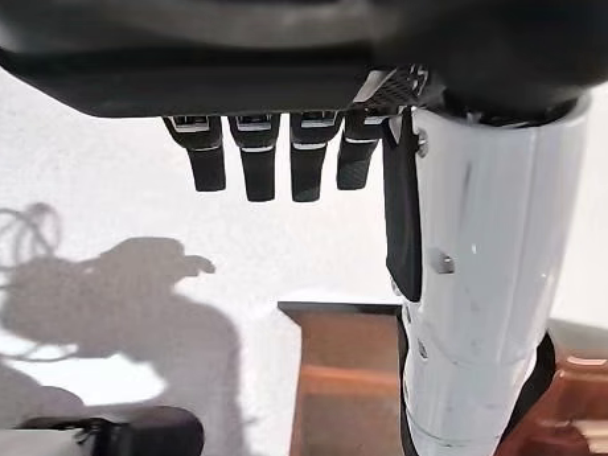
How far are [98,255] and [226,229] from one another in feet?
0.525

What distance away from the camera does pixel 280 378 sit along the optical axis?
53.1cm

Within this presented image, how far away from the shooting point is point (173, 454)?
43.1cm

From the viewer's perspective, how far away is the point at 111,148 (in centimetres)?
52.0

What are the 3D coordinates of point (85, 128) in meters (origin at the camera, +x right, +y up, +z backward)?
(-0.271, 0.123, -0.512)

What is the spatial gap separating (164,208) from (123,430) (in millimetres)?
254

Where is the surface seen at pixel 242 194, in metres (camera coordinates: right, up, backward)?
(-0.087, 0.046, -0.587)

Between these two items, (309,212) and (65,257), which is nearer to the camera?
(65,257)

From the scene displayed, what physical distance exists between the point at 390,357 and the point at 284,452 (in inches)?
7.88

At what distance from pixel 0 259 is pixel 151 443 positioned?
0.245 metres

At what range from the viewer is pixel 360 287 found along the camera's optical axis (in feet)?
2.071

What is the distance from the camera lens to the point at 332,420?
0.544m

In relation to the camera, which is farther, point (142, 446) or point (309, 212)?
point (309, 212)

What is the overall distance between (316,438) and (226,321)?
0.181 m

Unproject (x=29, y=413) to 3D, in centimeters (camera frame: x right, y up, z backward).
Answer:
(-26.7, -18.0, -40.0)

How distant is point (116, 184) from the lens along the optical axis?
0.509 meters

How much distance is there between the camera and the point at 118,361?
1.479 feet

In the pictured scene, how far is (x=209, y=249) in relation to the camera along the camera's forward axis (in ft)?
1.770

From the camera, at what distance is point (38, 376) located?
413 mm

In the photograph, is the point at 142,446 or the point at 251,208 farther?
the point at 251,208
